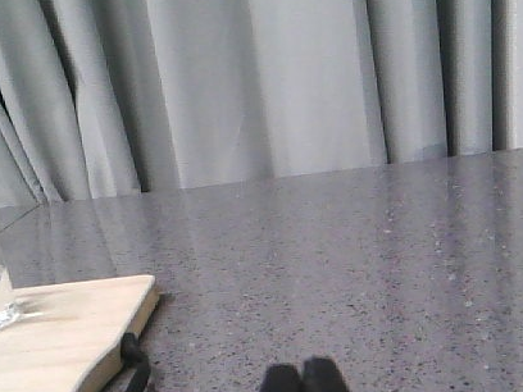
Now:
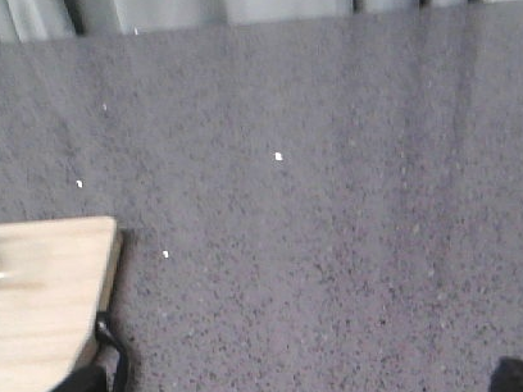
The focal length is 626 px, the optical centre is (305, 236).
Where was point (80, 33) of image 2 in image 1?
[145, 191]
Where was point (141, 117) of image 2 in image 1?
[190, 230]
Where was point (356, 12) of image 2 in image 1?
[390, 163]
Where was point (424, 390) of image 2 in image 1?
[467, 383]
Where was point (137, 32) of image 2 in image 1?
[194, 187]
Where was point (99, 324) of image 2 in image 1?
[126, 342]
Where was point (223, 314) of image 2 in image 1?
[252, 341]
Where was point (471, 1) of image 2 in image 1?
[495, 150]
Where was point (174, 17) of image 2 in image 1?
[228, 174]
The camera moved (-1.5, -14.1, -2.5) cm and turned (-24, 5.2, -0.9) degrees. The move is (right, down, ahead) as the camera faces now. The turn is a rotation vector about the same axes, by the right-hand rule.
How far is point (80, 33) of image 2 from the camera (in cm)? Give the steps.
Same point in image 1: (145, 191)
Lens distortion: small
Corrected for the turn = (145, 191) rotated by (24, -5.2, 0.9) degrees = (59, -108)
Parallax in y = -108 - 33 = -141 px
Pixels from centre = -108 - 236 = -344 px
Depth = (focal length × move down - pixels from centre × move ahead) / parallax = (626 × (-14.1) - (-344) × (-2.5)) / (-141) = (-8826.6 - 860) / (-141) = -9686.6 / (-141) = 68.7 cm
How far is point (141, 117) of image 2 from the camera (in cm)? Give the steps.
Same point in image 1: (190, 230)
Lens distortion: small
Corrected for the turn = (190, 230) rotated by (24, -5.2, 0.9) degrees = (117, -56)
Parallax in y = -56 - 117 = -173 px
Pixels from centre = -56 - 236 = -292 px
Depth = (focal length × move down - pixels from centre × move ahead) / parallax = (626 × (-14.1) - (-292) × (-2.5)) / (-173) = (-8826.6 - 730) / (-173) = -9556.6 / (-173) = 55.2 cm
